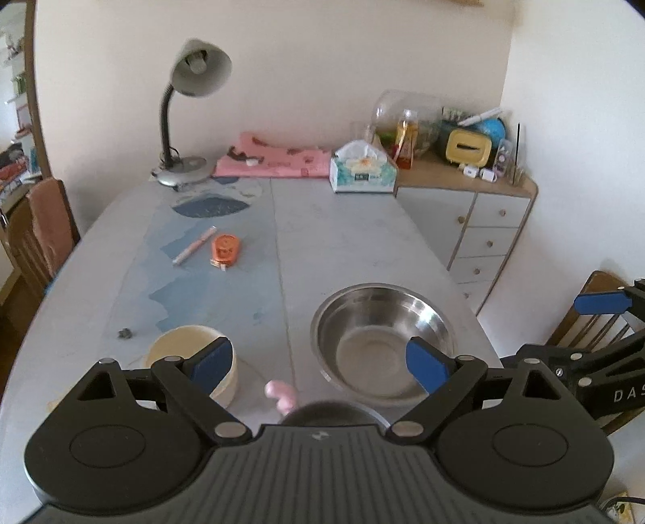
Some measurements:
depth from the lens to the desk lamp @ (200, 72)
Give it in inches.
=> 21.7 inches
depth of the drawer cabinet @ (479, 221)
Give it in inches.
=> 36.2 inches
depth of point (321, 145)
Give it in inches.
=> 40.3 inches
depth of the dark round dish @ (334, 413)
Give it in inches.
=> 10.6 inches
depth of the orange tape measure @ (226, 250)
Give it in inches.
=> 20.7 inches
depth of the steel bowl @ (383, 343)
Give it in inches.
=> 16.2 inches
